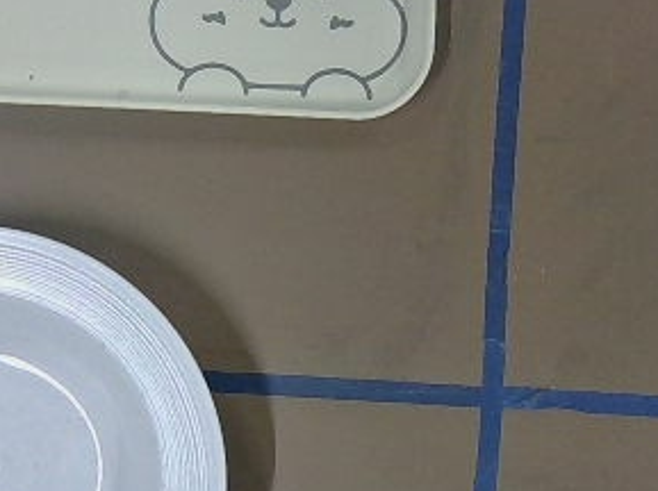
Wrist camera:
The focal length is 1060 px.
Find the depth of the spot at pixel 83,412. Give it in millimeters. Answer in a sentence.

That's 484mm.

The spot at pixel 504,269: more than 300mm from the lens or not? Yes or no?

yes

Give me the range from the camera to the spot at pixel 48,435. Give it in millimeters. Tell me briefly.

Close to 486mm.

